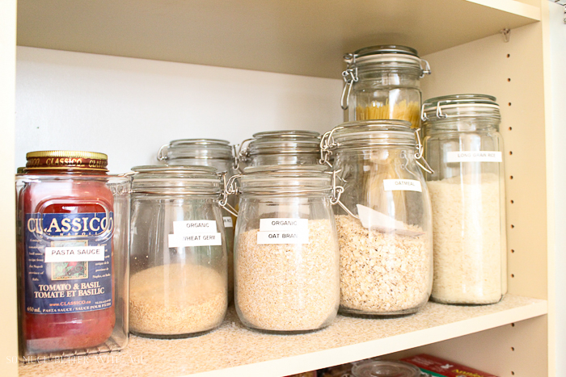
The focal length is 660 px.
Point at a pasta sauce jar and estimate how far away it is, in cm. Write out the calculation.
Location: (71, 254)
Opposite edges: (71, 151), (73, 353)
Span in pixels = sqrt((73 - 71)**2 + (353 - 151)**2) = 202 px
True span ~ 18.6 cm
Depth = focal length * true span / span in pixels = 660 * 18.6 / 202 = 60.8 cm
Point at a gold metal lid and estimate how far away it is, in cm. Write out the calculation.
Location: (66, 161)
Opposite edges: (26, 158), (107, 161)
Span in pixels = sqrt((107 - 26)**2 + (161 - 158)**2) = 81 px
True span ~ 7.6 cm
Depth = focal length * true span / span in pixels = 660 * 7.6 / 81 = 61.9 cm
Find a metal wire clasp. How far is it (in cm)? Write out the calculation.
Location: (348, 80)
Opposite edges: (344, 109), (352, 53)
Span in pixels = sqrt((352 - 344)**2 + (109 - 53)**2) = 57 px
True span ~ 7.4 cm
Depth = focal length * true span / span in pixels = 660 * 7.4 / 57 = 85.7 cm
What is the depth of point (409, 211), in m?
0.76
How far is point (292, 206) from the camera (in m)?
0.70
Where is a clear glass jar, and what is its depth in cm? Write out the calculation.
Location: (466, 198)
Opposite edges: (460, 94), (471, 303)
Span in pixels = sqrt((471 - 460)**2 + (303 - 94)**2) = 209 px
True span ~ 25.5 cm
Depth = focal length * true span / span in pixels = 660 * 25.5 / 209 = 80.5 cm
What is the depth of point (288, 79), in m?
1.00
